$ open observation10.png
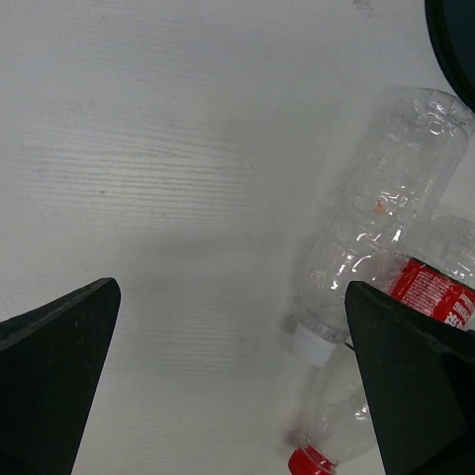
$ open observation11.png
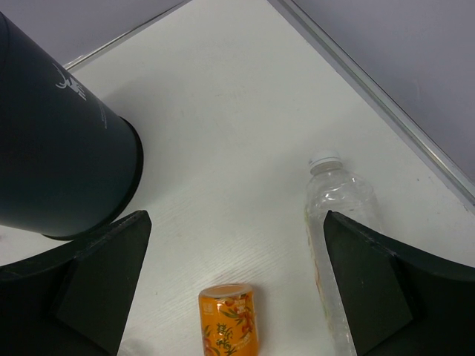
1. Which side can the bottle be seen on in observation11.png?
Right.
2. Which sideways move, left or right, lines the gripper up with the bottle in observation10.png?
Right.
